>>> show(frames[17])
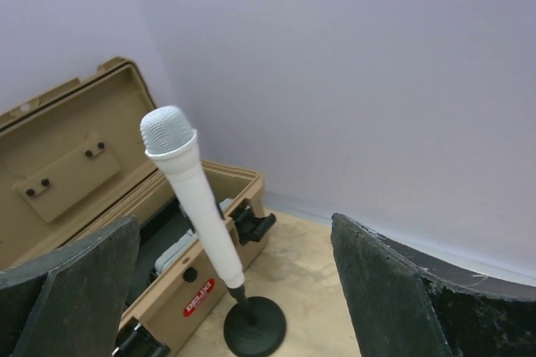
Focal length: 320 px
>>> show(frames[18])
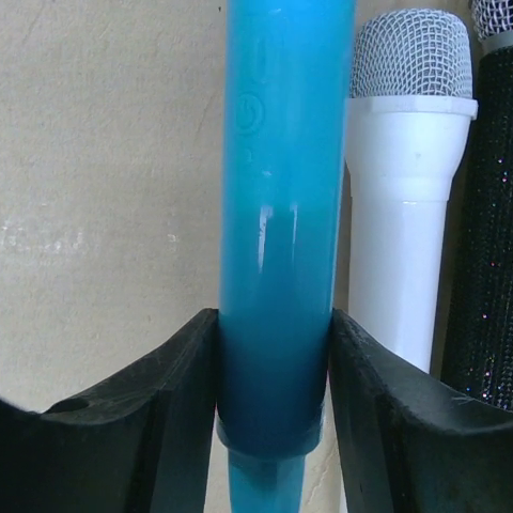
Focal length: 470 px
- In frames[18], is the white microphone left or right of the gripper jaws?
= right
